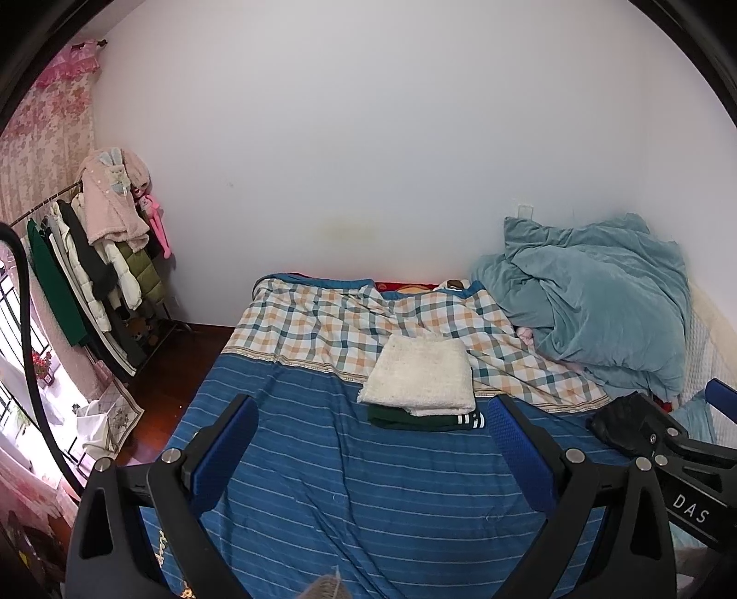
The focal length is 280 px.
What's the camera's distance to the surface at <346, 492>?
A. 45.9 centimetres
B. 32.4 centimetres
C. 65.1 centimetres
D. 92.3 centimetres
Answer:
C.
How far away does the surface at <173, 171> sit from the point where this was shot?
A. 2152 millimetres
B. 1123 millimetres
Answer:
B.
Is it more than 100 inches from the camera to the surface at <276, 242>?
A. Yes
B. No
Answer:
B.
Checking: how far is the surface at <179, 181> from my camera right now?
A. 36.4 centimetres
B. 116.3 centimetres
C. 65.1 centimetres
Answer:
B.
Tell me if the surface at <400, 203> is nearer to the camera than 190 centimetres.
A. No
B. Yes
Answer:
B.
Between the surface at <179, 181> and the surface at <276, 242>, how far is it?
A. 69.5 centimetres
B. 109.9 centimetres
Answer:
A.
